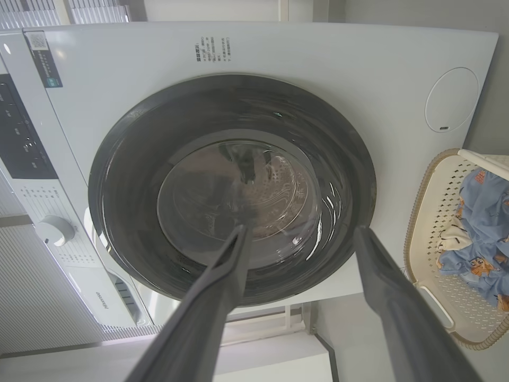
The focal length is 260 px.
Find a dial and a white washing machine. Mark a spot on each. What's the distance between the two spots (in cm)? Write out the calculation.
Dial: pixel (54, 229), depth ≈ 43.6 cm
White washing machine: pixel (175, 130), depth ≈ 36.1 cm
Difference in the image plane ≈ 28.3 cm
Depth difference = 43.6 - 36.1 = 7.5 cm
Distance = √(difference in the image plane² + depth difference²) = √(28.3² + 7.5²) = 29.3 cm
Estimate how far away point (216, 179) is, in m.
0.481
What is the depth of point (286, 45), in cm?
36.7
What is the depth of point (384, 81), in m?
0.420
